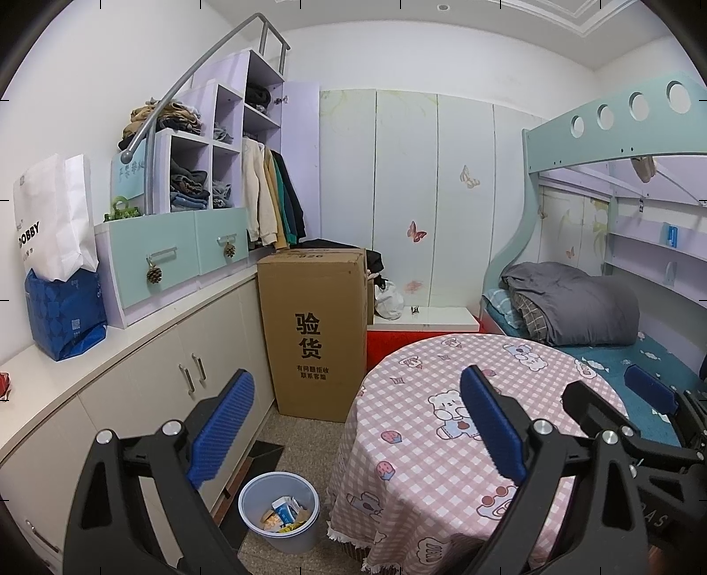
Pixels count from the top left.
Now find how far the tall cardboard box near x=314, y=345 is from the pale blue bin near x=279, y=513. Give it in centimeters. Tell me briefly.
Approximately 72.4 centimeters.
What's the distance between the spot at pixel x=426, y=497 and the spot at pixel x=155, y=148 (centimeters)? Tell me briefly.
Roughly 108.8 centimeters in a straight line.
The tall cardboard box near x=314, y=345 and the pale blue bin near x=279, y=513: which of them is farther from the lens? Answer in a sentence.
The tall cardboard box sits farther back.
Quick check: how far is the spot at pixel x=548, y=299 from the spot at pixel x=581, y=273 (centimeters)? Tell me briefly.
Roughly 63.9 centimeters in a straight line.
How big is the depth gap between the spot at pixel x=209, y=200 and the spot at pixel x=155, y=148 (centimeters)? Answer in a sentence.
The spot at pixel x=209, y=200 is 29.2 centimeters farther back.
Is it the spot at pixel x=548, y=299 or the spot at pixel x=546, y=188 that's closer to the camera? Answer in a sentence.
The nearer one is the spot at pixel x=548, y=299.
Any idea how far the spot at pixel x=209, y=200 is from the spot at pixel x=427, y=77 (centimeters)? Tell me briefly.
~156.5 centimeters
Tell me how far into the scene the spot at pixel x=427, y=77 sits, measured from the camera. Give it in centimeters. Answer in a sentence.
Its depth is about 133.2 centimeters.
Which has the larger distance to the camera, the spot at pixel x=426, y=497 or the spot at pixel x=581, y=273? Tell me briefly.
The spot at pixel x=581, y=273, by depth.
